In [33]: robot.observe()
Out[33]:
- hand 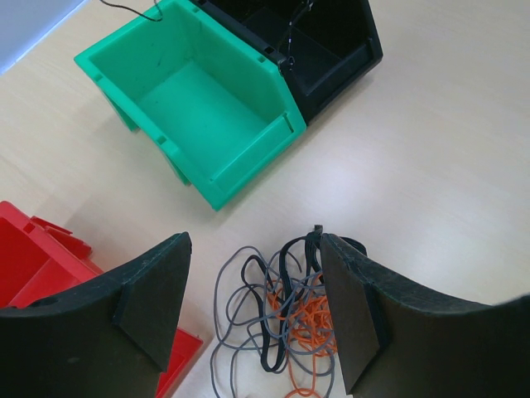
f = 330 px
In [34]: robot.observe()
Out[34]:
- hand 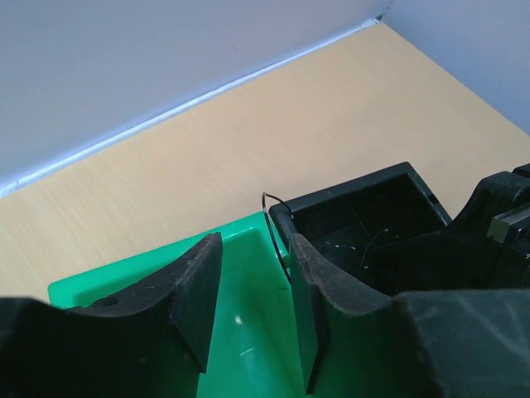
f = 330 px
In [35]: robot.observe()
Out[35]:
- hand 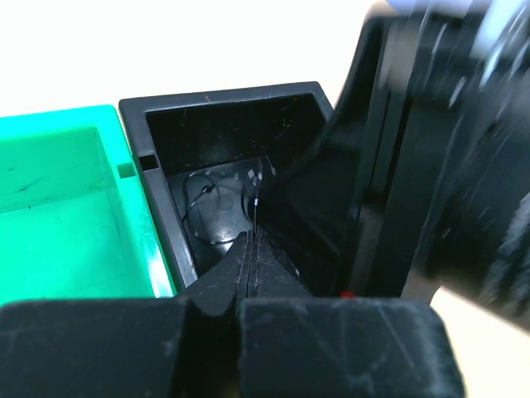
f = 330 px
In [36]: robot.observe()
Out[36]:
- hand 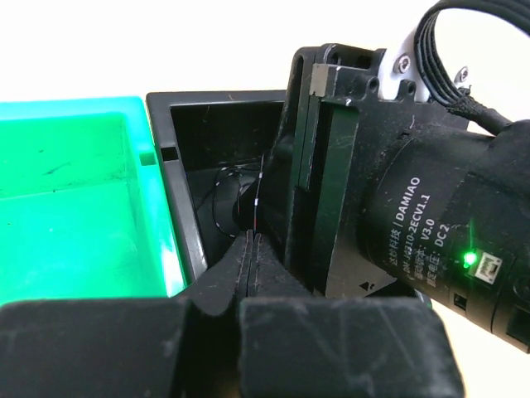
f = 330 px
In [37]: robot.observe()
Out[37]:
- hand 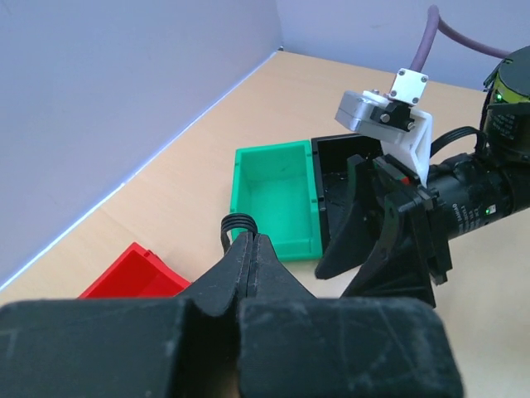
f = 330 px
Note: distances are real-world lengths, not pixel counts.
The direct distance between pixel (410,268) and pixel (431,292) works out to 2.7 cm.
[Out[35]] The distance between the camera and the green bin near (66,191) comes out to 18.5 cm.
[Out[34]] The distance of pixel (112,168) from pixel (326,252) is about 19.8 cm.
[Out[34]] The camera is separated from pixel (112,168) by 28.0 cm.
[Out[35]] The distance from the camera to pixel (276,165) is 24.8 cm.
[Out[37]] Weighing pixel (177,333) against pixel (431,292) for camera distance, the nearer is pixel (177,333).
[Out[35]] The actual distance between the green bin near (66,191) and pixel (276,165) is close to 13.9 cm.
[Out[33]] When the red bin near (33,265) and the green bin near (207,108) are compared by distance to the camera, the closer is the red bin.
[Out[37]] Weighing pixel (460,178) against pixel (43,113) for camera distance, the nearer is pixel (460,178).
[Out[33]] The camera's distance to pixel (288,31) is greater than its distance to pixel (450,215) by 8.4 cm.
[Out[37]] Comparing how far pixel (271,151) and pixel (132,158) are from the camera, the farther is pixel (132,158).
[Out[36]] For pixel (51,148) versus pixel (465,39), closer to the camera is pixel (51,148).
